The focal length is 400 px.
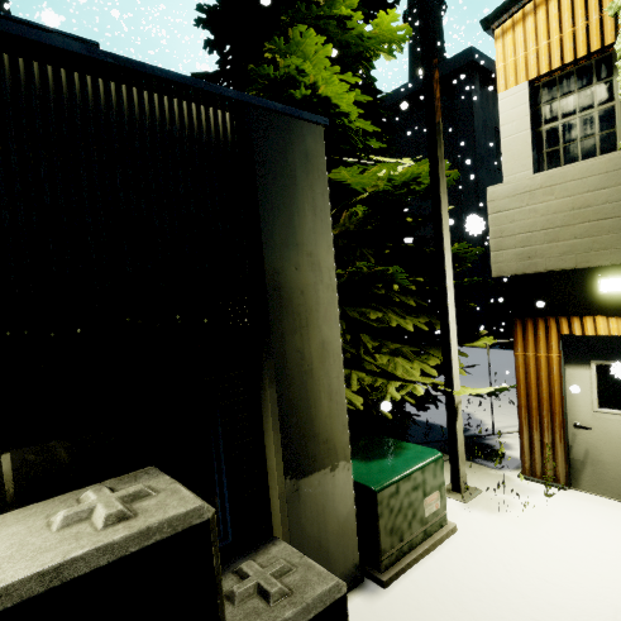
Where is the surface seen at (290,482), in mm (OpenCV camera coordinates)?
(-191, 1685, 3919)

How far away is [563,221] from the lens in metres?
5.96

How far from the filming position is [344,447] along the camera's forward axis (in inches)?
173

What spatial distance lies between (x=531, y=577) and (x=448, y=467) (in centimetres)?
313

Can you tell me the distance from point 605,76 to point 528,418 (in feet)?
17.2

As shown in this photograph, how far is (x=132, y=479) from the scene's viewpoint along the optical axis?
2817 millimetres

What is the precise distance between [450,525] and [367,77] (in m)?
8.30

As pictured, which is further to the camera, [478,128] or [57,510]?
[478,128]

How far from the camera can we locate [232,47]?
316 inches

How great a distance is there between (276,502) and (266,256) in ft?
7.88

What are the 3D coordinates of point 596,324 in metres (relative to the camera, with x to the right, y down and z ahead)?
(4.23, 0.21, 5.89)

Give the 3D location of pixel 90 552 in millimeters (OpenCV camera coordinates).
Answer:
(-1088, 1200, 1997)

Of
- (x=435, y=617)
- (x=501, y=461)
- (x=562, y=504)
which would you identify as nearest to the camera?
(x=435, y=617)

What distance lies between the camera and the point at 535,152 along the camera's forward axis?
21.0 ft

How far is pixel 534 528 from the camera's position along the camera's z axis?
205 inches

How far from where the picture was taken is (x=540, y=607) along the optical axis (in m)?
3.90

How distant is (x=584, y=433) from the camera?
6197 millimetres

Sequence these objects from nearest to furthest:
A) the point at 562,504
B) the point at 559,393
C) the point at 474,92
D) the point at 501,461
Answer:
the point at 562,504, the point at 559,393, the point at 501,461, the point at 474,92

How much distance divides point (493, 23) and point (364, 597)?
27.6 ft

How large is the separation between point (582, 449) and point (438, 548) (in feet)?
10.0

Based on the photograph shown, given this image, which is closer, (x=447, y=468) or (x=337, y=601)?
(x=337, y=601)

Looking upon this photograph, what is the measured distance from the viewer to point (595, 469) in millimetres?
6122

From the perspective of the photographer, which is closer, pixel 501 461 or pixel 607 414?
pixel 607 414
